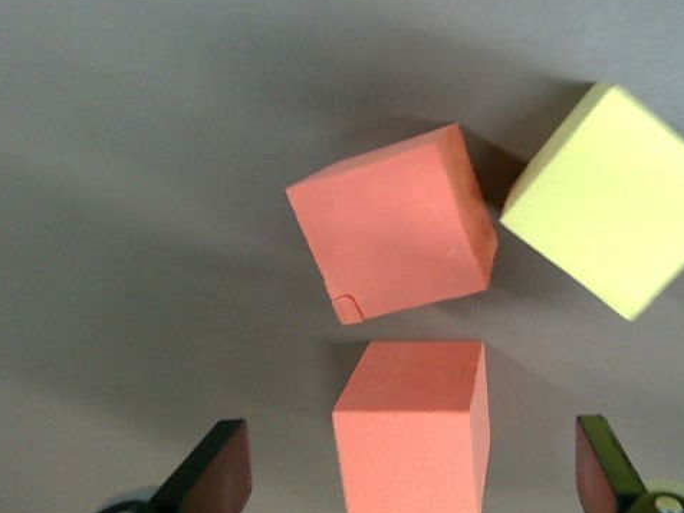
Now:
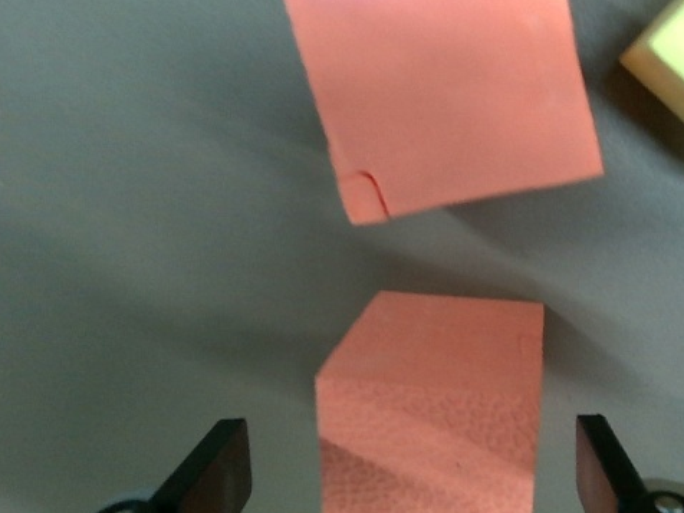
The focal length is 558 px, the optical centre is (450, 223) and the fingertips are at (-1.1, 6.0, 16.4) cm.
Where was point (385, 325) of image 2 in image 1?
[375, 369]
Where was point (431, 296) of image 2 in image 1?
[405, 342]
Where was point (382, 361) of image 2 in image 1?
[371, 399]
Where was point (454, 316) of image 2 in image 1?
[418, 359]
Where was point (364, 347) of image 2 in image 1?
[361, 387]
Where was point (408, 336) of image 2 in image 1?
[390, 376]
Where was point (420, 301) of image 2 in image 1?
[397, 347]
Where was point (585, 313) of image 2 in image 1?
[507, 343]
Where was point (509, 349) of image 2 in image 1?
[456, 380]
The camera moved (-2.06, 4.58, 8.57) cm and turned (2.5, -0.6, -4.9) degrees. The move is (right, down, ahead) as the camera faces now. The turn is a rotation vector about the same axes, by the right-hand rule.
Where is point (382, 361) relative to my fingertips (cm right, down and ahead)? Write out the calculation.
In image 1: (371, 399)
Lens distortion: small
Corrected for the turn = (371, 399) rotated by (-2.5, 0.6, 4.9) degrees = (360, 419)
Shift in y = 419 - 361 = 58 px
Pixels from centre = 419 - 223 = 196 px
Depth = (focal length * move down - pixels from centre * move ahead) / shift = (558 * 4.58 - 196 * 8.57) / 58 = (2555.64 - 1679.72) / 58 = 875.92 / 58 = 15.1 cm
Right of the camera = (x - centre x) * depth / focal length = (382 - 450) * 15.1 / 558 = -1.8 cm
Down from the camera = (y - centre y) * depth / focal length = (361 - 223) * 15.1 / 558 = 3.7 cm
Offset = (right, down, depth) - fingertips = (-1.8, 3.7, 15.1) - (-1.1, 6.0, 16.4) = (-0.7, -2.3, -1.3) cm
Between the fingers? no
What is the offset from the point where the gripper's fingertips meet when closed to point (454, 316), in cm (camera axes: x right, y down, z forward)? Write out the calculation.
In image 1: (418, 359)
Lens distortion: small
Corrected for the turn = (418, 359) rotated by (-2.5, 0.6, 4.9) degrees = (411, 382)
Shift in y = 382 - 316 = 66 px
Pixels from centre = 382 - 223 = 159 px
Depth = (focal length * move down - pixels from centre * move ahead) / shift = (558 * 4.58 - 159 * 8.57) / 66 = (2555.64 - 1362.63) / 66 = 1193.01 / 66 = 18.1 cm
Right of the camera = (x - centre x) * depth / focal length = (454 - 450) * 18.1 / 558 = 0.1 cm
Down from the camera = (y - centre y) * depth / focal length = (316 - 223) * 18.1 / 558 = 3.0 cm
Offset = (right, down, depth) - fingertips = (0.1, 3.0, 18.1) - (-1.1, 6.0, 16.4) = (1.2, -3.0, 1.7) cm
Between the fingers? no
